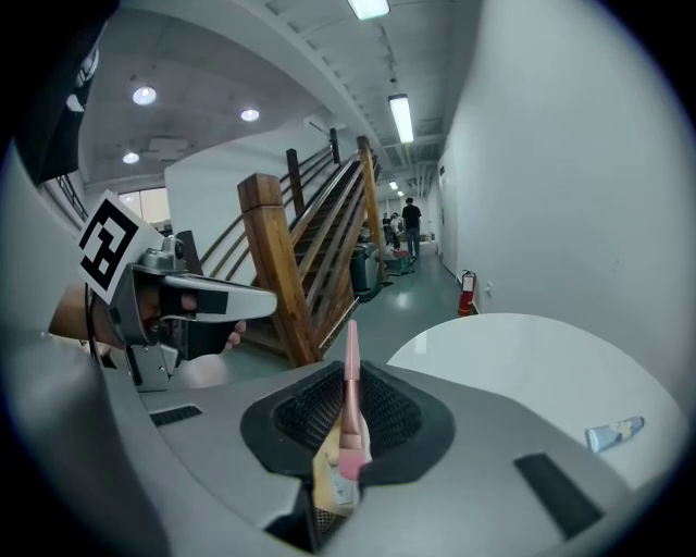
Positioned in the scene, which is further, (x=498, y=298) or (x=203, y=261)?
(x=203, y=261)

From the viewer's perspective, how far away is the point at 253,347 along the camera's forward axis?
1.60 meters

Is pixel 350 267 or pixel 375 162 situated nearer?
pixel 350 267

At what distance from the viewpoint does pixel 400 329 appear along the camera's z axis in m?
1.63

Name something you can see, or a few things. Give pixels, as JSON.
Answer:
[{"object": "pink stick", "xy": [352, 360]}]

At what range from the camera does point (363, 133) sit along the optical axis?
2119 millimetres

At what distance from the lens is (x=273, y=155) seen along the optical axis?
7.823 ft

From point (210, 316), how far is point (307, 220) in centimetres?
105.6

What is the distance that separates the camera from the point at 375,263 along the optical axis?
2363 mm

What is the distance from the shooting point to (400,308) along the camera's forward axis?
6.633ft

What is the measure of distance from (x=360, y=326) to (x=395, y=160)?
3981 mm

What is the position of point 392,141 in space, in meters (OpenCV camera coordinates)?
(0.748, -2.842, 2.651)

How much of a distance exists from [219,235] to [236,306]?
7.718ft

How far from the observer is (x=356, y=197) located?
1.93 meters

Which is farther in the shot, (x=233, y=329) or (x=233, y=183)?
(x=233, y=183)

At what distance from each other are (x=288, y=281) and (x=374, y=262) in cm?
166.4

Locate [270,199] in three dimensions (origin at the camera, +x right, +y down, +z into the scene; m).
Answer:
(-0.405, -0.409, 0.695)

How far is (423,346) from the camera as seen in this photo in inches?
12.06
